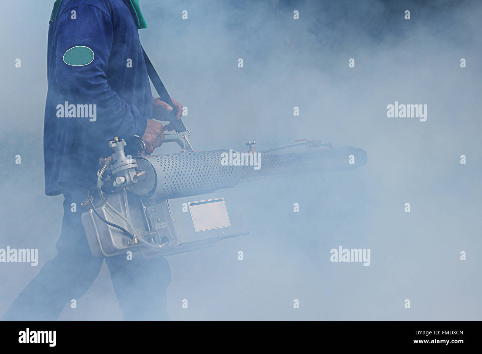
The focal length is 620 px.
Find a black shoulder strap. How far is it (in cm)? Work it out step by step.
Pixel: (163, 96)
Opposite edges: (142, 49), (180, 132)
Size in pixels = √((180 - 142)² + (132 - 49)²) = 91 px
Real size ≈ 37.8 cm
Depth = focal length × real size / size in pixels = 620 × 37.8 / 91 = 257.5 cm
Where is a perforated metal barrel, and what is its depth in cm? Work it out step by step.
Pixel: (221, 175)
Opposite edges: (132, 187), (365, 156)
Size in pixels = √((365 - 132)² + (187 - 156)²) = 235 px
Real size ≈ 86.6 cm
Depth = focal length × real size / size in pixels = 620 × 86.6 / 235 = 228.5 cm
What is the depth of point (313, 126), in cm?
315.9
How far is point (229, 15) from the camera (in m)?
3.032
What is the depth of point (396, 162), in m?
3.182
